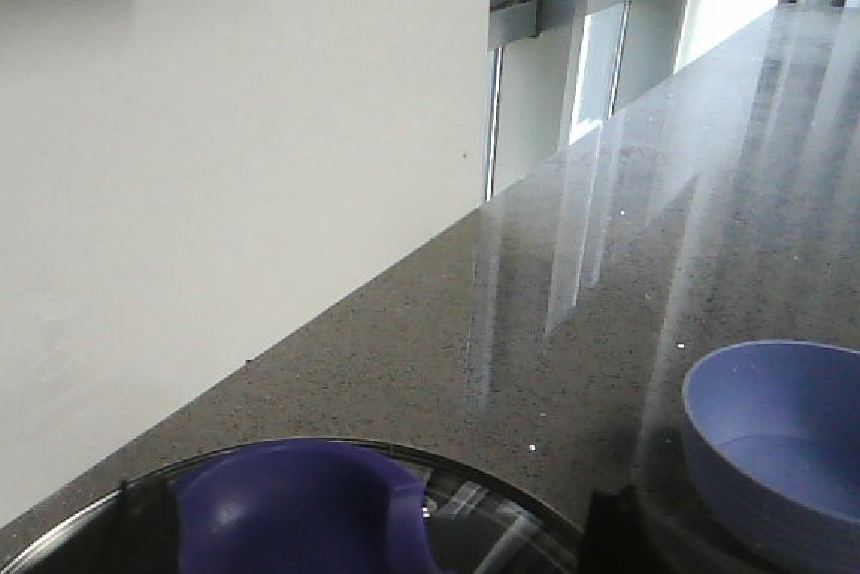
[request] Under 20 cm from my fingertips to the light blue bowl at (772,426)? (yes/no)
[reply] No.
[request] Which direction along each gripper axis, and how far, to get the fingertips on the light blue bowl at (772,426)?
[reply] Right: 23.0 cm; down: 13.2 cm; forward: 28.3 cm.
